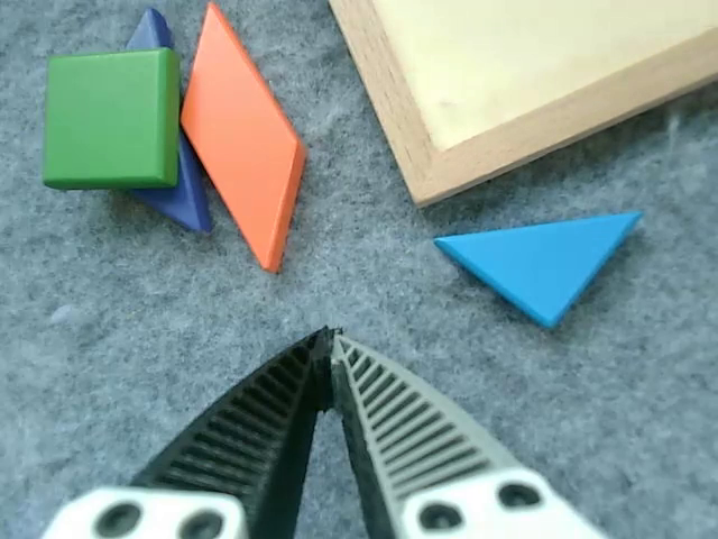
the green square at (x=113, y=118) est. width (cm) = 3.5
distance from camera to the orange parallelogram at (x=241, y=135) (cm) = 12.9
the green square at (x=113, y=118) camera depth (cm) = 12.7
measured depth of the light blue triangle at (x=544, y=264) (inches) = 4.4
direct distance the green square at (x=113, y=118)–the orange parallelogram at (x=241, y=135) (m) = 0.032
